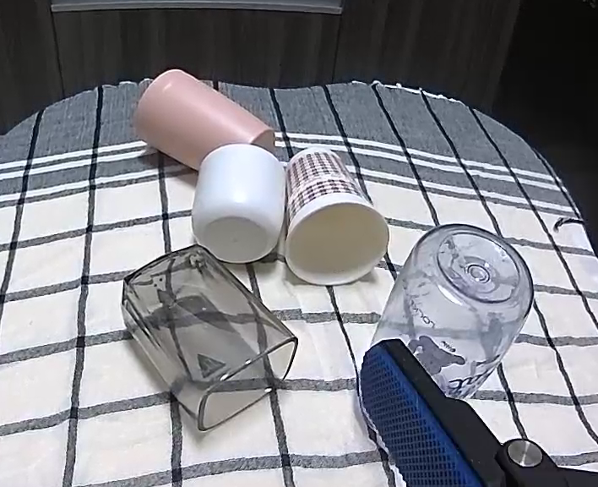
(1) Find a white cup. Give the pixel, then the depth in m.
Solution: [238, 204], 0.344 m
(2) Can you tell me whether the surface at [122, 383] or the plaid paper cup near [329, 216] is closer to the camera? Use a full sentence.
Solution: Looking at the surface at [122, 383] and the plaid paper cup near [329, 216], what sits nearer the lens is the surface at [122, 383].
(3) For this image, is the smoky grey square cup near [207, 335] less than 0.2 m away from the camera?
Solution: no
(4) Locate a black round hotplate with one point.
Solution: The camera can't see the black round hotplate from here.
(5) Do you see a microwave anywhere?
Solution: no
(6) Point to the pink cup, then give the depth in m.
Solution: [198, 123], 0.405 m
